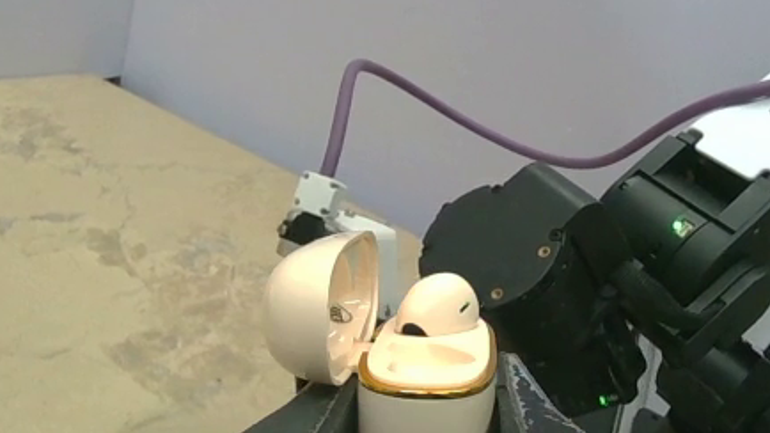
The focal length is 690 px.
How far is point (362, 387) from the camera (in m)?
0.110
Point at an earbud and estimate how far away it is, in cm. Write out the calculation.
Pixel: (440, 306)
Edge pixels: (401, 305), (478, 305)
Span in pixels = 478 − 401 = 77 px
True span ≈ 1.5 cm
Distance from the camera = focal length × true span ÷ span in pixels = 690 × 1.5 ÷ 77 = 13.4 cm
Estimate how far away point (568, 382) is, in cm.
28.8
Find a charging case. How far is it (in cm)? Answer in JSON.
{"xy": [424, 385], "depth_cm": 10.7}
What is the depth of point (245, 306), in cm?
54.4
